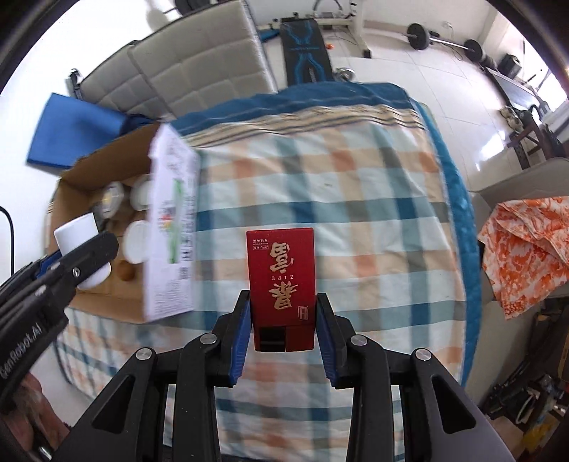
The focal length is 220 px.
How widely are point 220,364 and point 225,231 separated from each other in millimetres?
242

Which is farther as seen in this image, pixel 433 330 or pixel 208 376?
pixel 433 330

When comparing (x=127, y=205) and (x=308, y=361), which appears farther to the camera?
(x=127, y=205)

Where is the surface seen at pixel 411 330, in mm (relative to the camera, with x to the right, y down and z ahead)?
(172, 117, 234)

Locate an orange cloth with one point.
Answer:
(526,242)

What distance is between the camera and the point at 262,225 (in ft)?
0.944

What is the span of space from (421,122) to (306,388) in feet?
1.364

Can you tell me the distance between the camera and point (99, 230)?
12.15 inches

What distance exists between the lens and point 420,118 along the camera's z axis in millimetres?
240

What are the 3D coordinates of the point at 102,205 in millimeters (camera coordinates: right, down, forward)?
(-312, -64, 284)

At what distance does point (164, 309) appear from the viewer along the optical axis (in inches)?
9.00

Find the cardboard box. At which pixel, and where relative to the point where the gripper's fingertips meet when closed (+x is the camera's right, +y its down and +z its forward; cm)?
(167, 227), offset (-14.1, -5.4, 11.5)

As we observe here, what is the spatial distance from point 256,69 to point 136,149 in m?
0.509

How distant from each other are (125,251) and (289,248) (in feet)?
0.972

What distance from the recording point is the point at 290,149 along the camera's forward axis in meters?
0.289

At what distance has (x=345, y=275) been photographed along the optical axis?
261 mm

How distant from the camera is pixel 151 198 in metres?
0.211

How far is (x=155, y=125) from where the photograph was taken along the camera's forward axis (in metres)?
0.211

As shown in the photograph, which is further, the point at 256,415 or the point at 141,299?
the point at 141,299
